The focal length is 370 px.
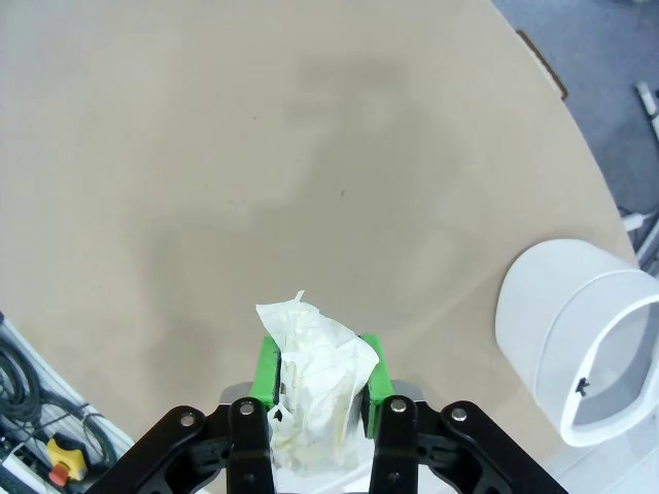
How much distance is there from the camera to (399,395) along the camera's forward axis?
10.3 cm

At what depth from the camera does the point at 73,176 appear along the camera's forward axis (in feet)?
0.921

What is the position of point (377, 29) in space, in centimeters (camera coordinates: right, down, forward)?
(3.6, -17.4, 25.0)

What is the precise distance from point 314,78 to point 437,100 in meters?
0.097

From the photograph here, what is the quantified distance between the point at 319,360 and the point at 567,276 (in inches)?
8.78

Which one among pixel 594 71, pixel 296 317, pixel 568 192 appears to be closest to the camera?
pixel 296 317

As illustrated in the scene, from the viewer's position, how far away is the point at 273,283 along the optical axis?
1.041ft

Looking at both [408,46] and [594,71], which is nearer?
[408,46]

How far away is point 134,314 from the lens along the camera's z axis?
0.327 meters

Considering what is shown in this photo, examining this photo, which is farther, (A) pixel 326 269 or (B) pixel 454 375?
(B) pixel 454 375

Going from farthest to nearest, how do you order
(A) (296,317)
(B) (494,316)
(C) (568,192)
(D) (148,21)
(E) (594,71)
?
1. (E) (594,71)
2. (B) (494,316)
3. (C) (568,192)
4. (D) (148,21)
5. (A) (296,317)

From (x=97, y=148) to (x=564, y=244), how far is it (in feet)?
1.382

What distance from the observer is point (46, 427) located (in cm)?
57.0

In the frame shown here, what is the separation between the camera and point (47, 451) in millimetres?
530

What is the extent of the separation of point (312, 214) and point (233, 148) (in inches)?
3.25

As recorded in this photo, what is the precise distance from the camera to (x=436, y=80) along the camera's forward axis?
0.263 m

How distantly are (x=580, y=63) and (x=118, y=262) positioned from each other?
150.2 centimetres

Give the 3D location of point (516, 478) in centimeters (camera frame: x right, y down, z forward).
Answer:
(4.4, 5.2, 6.9)

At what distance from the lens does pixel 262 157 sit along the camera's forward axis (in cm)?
28.2

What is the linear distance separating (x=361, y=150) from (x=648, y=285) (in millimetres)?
240

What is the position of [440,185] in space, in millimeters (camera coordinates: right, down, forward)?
(89, -57, 291)

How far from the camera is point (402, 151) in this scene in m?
0.282

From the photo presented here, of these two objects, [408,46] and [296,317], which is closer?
[296,317]
